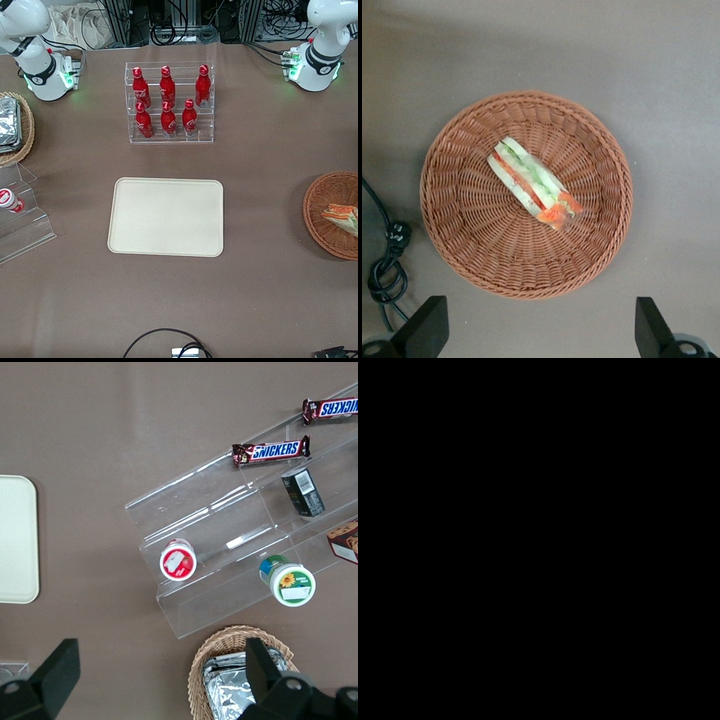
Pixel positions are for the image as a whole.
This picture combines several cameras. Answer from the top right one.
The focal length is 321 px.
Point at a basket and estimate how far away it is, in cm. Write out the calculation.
Pixel: (459, 245)
Endpoints: (420, 195), (631, 195)
Size in the image = 631 - 420 = 211 px
Physical size ≈ 29.2 cm
Distance from the camera = focal length · physical size / size in the image = 321 · 29.2 / 211 = 44.4 cm
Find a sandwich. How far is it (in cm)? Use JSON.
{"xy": [533, 180], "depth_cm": 38.7}
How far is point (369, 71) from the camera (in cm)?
45.9
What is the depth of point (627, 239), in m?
0.510
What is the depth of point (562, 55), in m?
0.455
